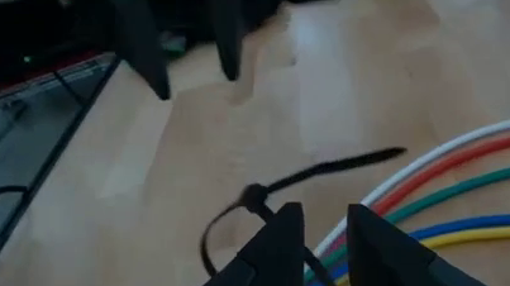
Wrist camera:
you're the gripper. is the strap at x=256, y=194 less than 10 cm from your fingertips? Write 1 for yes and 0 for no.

0

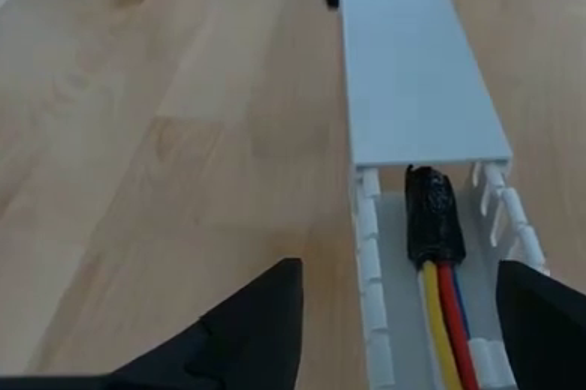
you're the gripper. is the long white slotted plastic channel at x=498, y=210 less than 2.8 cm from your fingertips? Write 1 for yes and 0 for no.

0

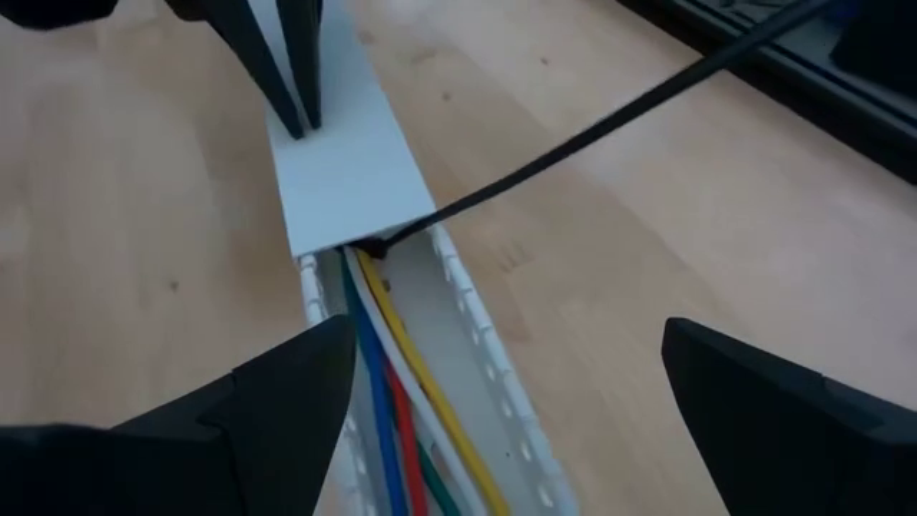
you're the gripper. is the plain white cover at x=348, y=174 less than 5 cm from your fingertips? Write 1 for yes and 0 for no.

0

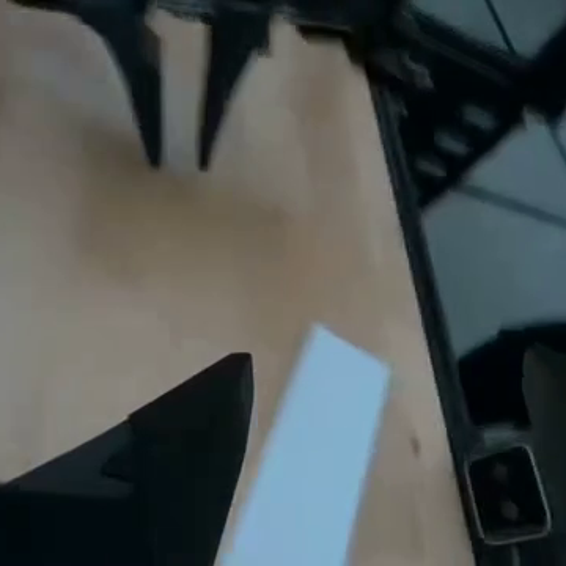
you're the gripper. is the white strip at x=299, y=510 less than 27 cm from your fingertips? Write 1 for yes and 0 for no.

1

